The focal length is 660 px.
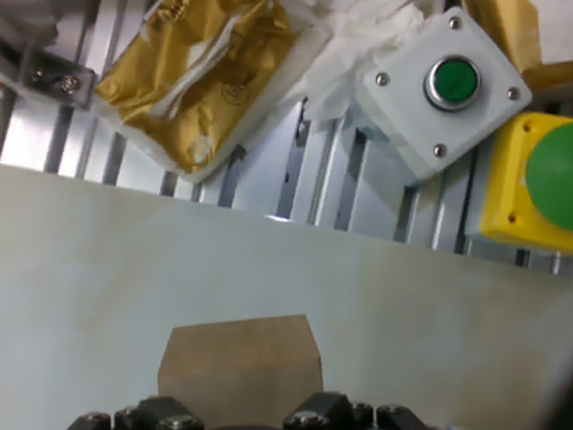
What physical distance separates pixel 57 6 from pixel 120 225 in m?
0.16

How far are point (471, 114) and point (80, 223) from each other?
25.7 centimetres

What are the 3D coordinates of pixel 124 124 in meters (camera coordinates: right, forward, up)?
(-0.100, 0.402, 0.056)

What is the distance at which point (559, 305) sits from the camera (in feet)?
1.45

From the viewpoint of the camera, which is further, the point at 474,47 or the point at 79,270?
the point at 79,270

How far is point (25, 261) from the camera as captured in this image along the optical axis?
43.3cm

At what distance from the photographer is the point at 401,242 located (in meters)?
0.45

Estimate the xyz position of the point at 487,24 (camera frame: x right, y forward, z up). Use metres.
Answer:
(0.125, 0.419, 0.119)

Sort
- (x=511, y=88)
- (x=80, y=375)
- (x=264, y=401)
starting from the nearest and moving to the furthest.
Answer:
(x=264, y=401), (x=511, y=88), (x=80, y=375)

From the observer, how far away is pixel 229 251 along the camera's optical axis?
0.44 metres

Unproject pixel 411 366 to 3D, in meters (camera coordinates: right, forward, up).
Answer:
(0.082, 0.434, -0.099)

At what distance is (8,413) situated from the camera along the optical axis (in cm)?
42.3

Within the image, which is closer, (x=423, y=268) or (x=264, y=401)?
(x=264, y=401)

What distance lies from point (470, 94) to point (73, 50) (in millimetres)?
263

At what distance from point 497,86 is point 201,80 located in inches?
6.87

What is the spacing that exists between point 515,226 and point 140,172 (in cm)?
24.0

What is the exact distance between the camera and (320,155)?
44.8 centimetres

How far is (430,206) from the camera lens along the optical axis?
0.45 m

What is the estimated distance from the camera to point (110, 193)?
439 millimetres

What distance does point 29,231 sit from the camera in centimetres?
43.5

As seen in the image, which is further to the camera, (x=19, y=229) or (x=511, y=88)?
(x=19, y=229)

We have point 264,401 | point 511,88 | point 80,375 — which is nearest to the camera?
point 264,401

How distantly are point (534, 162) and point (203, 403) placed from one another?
25.7 centimetres
